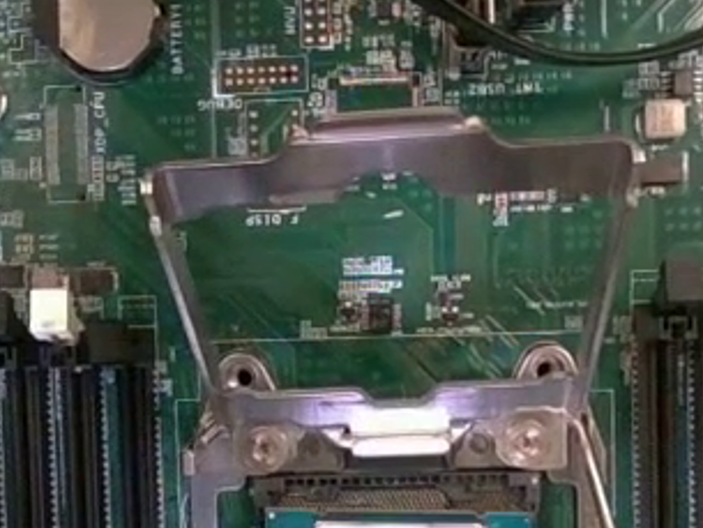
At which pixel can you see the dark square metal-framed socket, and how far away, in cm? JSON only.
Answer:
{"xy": [392, 436], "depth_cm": 16.0}

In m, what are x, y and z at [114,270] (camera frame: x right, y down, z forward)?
(-0.044, 0.001, 0.169)

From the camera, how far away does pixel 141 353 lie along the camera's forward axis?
6.21 inches

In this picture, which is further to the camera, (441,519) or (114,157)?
(114,157)

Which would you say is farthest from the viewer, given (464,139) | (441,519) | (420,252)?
(420,252)

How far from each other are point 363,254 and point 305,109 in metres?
0.029

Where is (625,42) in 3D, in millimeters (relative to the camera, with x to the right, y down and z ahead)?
(49, -39, 170)

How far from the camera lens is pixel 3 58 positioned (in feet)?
0.565

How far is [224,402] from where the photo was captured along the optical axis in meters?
0.163

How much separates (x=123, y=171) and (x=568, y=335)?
87mm

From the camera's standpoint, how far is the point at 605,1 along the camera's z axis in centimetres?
17.0

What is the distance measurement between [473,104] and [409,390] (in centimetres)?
5.3

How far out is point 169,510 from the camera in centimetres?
16.4

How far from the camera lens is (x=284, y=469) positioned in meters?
0.160

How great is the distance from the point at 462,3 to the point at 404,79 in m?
0.018

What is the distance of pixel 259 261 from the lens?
0.168 meters

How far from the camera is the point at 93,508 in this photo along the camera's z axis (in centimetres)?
16.3

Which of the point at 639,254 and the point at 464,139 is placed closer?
the point at 464,139
